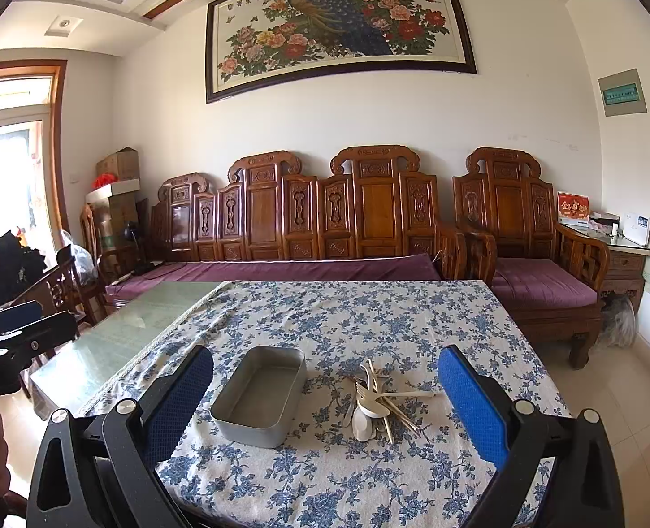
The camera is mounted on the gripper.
**Question:** Check whether the distance from the camera to the blue floral tablecloth @ (372, 319) exceeds 1.2 ft. (yes/no)
**Answer:** yes

**Question:** Check whether the distance from the camera to the carved wooden sofa @ (309, 220) exceeds 10 ft. (yes/no)
**Answer:** no

**Question:** Check whether the distance from the camera to the point at (360, 217) exceeds 3.2 ft. (yes/no)
**Answer:** yes

**Question:** Check whether the distance from the camera to the point at (458, 392) exceeds 0.4 ft. (yes/no)
**Answer:** no

**Question:** Check whether the distance from the camera to the point at (359, 275) exceeds 6.5 ft. (yes/no)
**Answer:** no

**Question:** Check whether the distance from the camera to the point at (421, 241) exceeds 4 ft. (yes/no)
**Answer:** yes

**Question:** Now determine: the point at (109, 229) or the point at (292, 53), which is farther from the camera?
**Answer:** the point at (109, 229)

**Question:** Estimate how far from the lens the point at (224, 100) is. Answer in feet.
**Answer:** 5.3 ft

